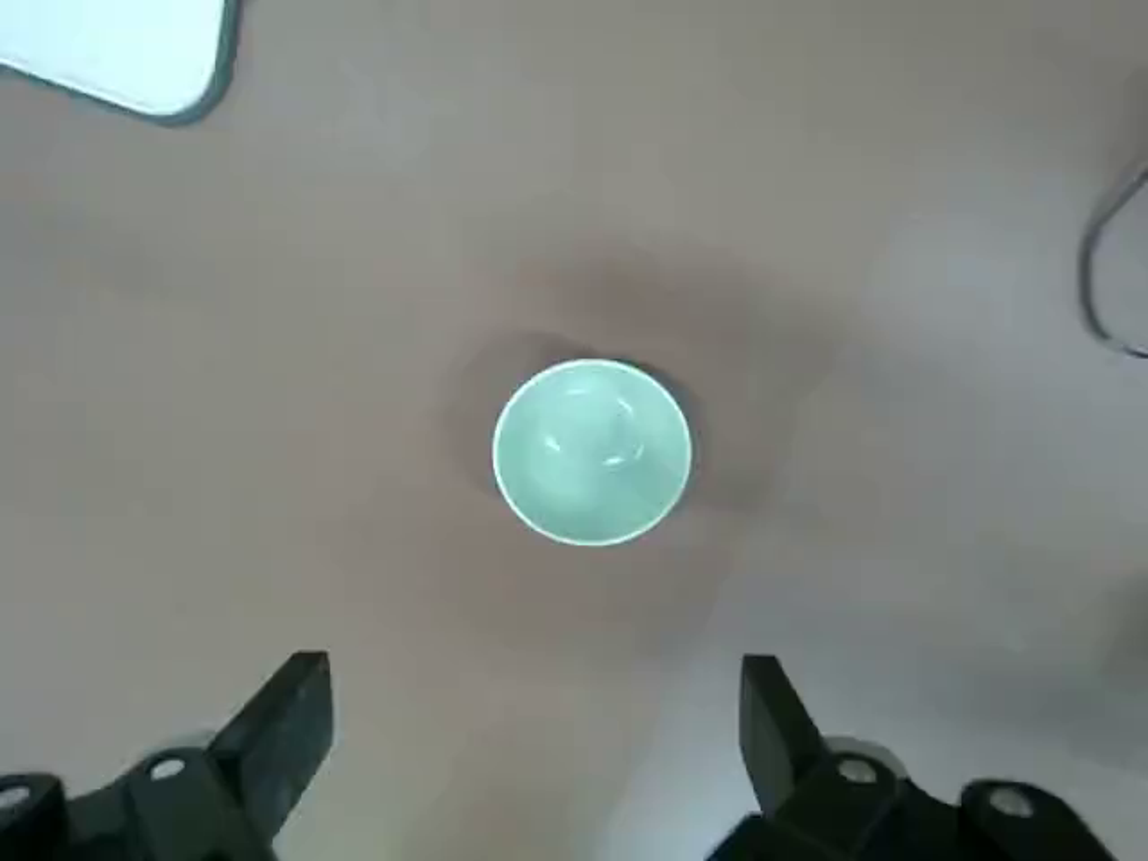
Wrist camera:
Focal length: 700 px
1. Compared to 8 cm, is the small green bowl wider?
yes
